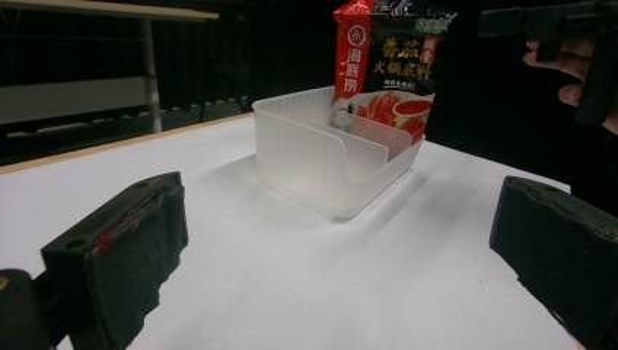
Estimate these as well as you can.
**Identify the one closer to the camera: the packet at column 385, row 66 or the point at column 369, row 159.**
The point at column 369, row 159

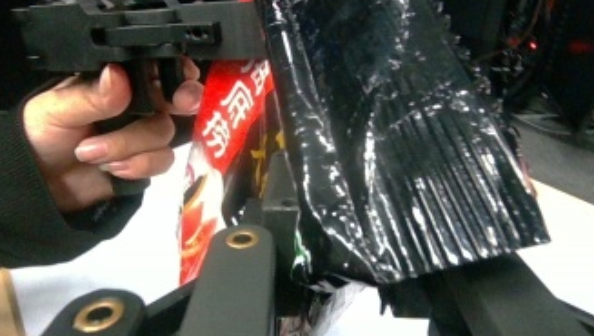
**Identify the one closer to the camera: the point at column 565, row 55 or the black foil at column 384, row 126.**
The black foil at column 384, row 126

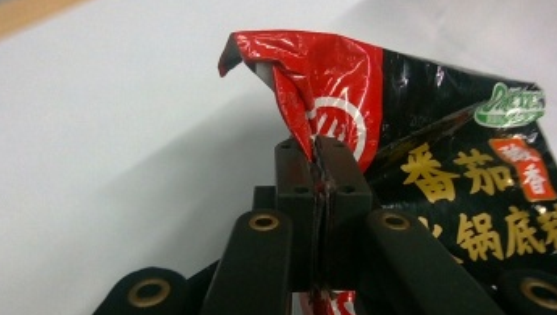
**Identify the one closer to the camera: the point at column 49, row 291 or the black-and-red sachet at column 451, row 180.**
The black-and-red sachet at column 451, row 180

